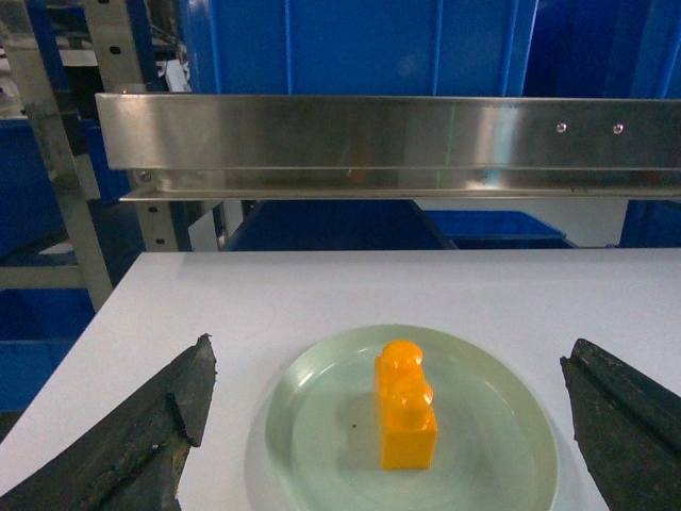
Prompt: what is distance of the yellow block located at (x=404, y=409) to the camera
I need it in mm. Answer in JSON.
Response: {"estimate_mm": 246}

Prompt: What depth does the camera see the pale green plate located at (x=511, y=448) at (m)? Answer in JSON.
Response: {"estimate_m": 0.276}

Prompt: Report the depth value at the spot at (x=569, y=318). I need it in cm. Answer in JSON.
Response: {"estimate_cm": 41.0}

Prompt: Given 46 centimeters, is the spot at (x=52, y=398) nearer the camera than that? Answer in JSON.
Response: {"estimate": true}

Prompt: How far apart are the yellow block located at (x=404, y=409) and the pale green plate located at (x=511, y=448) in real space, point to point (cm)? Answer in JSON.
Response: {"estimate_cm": 8.6}

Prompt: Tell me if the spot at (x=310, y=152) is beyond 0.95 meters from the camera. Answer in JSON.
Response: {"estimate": false}

